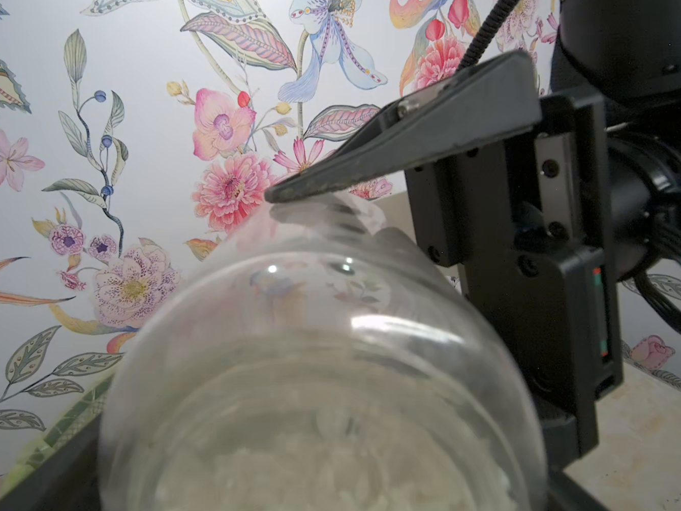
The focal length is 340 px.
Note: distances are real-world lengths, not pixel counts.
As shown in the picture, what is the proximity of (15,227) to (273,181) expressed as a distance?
32.6 centimetres

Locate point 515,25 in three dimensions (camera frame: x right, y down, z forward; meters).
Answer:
(0.321, -0.406, 0.660)

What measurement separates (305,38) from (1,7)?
1.131 ft

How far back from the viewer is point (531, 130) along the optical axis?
11.1 cm

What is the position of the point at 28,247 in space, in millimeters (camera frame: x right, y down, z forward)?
(-378, -9, 368)

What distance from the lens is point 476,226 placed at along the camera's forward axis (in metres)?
0.129

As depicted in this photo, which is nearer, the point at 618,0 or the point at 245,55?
the point at 618,0

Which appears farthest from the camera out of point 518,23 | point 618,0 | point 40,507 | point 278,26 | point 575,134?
point 518,23

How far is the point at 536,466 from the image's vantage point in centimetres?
7.5

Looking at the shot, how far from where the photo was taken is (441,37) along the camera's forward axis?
1.918 feet

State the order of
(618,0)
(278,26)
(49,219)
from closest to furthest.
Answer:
(618,0)
(49,219)
(278,26)

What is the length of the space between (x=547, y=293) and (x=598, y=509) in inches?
2.12

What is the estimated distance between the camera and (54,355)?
16.64 inches

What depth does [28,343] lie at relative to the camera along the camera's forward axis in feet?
1.319

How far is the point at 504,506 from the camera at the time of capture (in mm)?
70

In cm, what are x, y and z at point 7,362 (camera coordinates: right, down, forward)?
(-42.9, 13.0, 39.7)

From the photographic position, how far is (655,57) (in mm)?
130

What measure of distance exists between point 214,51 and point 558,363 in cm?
46.2

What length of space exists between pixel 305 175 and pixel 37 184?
1.420 feet

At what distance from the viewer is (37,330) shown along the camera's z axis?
40.2 centimetres

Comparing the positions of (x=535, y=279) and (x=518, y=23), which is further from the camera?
(x=518, y=23)

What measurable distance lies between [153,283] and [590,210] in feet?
1.616
